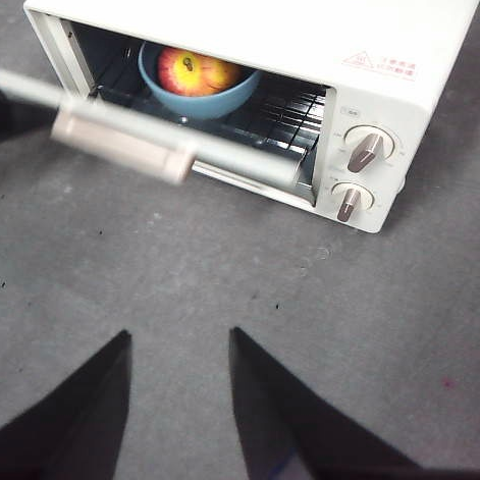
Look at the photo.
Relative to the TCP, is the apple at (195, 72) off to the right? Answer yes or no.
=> yes
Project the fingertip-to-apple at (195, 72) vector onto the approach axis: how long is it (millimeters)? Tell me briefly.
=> Still 342 millimetres.
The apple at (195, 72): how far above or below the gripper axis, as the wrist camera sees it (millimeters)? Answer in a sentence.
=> You need 57 millimetres up.
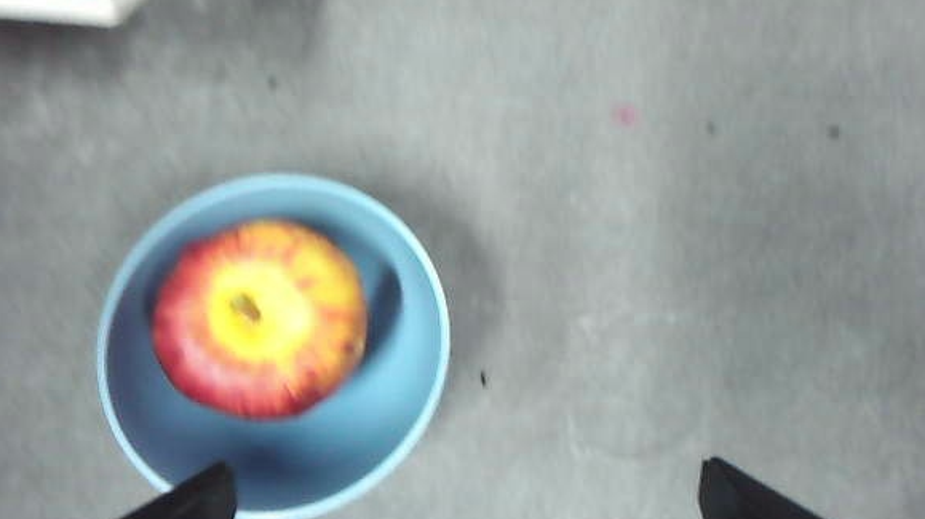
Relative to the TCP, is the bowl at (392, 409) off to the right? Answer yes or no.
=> no
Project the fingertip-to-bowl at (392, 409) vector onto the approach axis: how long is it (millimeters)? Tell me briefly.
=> Still 131 millimetres.
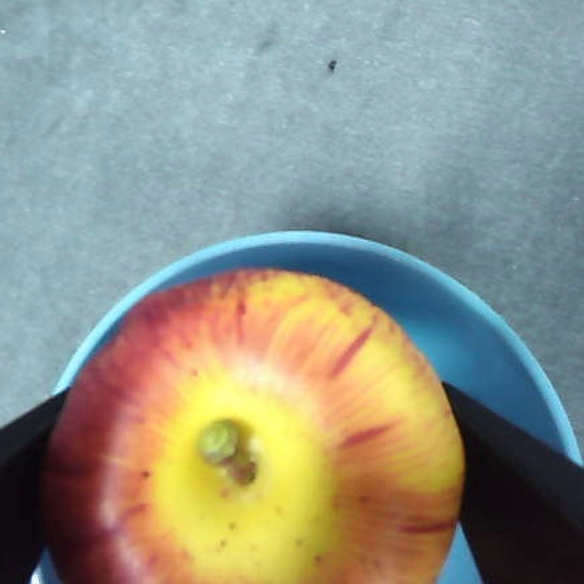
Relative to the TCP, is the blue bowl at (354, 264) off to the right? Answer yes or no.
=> yes
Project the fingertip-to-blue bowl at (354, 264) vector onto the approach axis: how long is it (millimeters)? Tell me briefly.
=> Still 32 millimetres.
